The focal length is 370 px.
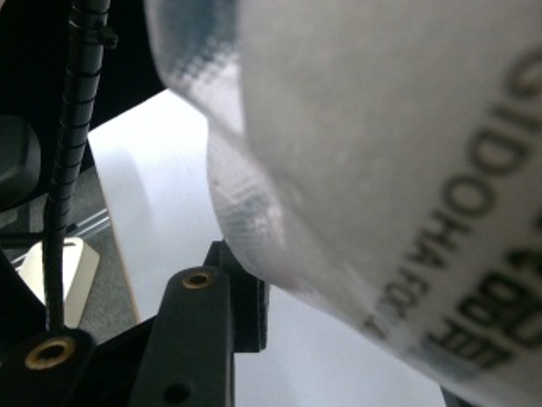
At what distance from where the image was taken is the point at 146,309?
245 mm

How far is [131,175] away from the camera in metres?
0.323

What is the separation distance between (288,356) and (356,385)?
0.039 metres

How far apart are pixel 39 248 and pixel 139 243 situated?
40.58 inches

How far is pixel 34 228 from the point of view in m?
1.262

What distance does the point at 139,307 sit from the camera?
0.811 ft

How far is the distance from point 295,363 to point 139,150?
235mm

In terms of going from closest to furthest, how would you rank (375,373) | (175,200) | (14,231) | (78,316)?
(375,373), (175,200), (78,316), (14,231)

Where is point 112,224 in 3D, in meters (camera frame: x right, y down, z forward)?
(-0.125, 0.017, 0.298)

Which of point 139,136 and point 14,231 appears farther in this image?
point 14,231

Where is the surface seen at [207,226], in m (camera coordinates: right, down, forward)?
(-0.045, 0.016, 0.269)

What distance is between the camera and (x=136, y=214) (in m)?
0.296

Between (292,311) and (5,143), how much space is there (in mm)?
212

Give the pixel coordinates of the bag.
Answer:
(439,170)

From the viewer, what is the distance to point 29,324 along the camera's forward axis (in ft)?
1.100

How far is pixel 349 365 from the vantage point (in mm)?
191

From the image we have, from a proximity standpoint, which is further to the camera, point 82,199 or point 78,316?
point 82,199

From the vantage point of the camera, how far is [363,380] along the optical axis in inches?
7.30
